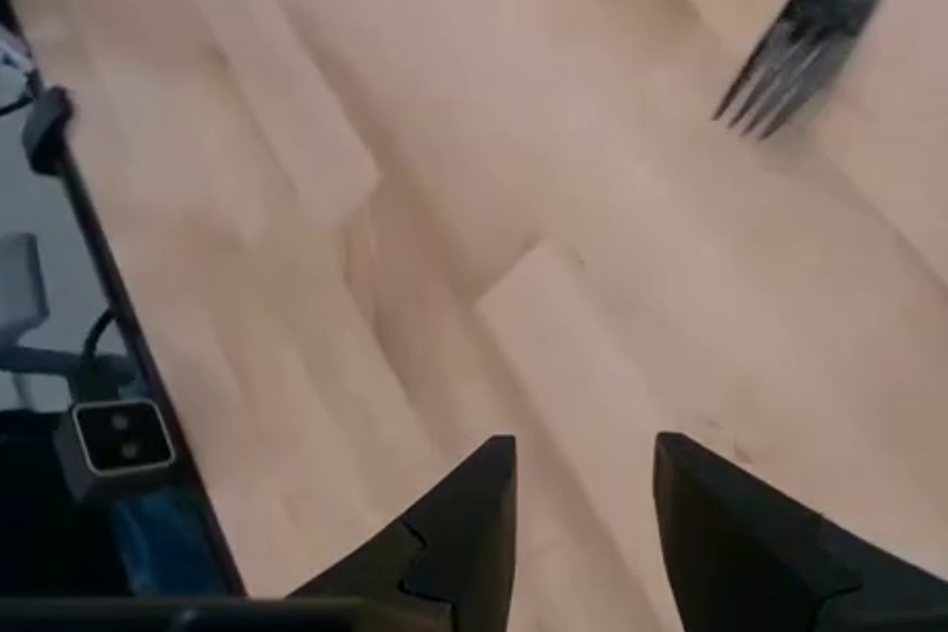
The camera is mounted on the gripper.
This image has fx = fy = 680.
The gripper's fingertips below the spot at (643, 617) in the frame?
no
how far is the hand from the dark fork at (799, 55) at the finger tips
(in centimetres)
roughly 16.1 cm
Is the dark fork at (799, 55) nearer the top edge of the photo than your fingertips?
yes
